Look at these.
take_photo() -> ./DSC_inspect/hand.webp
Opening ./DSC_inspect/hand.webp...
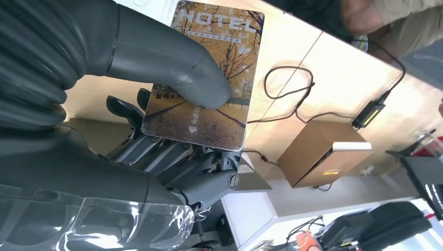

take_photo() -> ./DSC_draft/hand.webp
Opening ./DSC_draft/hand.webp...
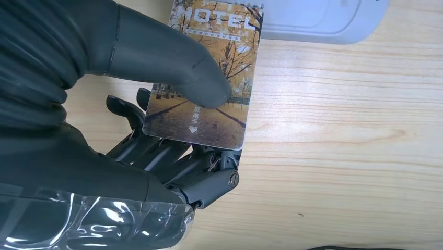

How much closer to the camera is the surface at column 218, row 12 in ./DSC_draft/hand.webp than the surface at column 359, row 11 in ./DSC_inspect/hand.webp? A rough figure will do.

790mm

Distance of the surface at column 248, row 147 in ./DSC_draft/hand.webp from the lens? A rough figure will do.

248mm

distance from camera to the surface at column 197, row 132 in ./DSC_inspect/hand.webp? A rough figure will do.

122mm

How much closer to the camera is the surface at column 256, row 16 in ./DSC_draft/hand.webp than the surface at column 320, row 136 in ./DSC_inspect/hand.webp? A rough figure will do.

601mm

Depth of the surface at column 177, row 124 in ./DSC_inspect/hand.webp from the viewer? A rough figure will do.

123mm

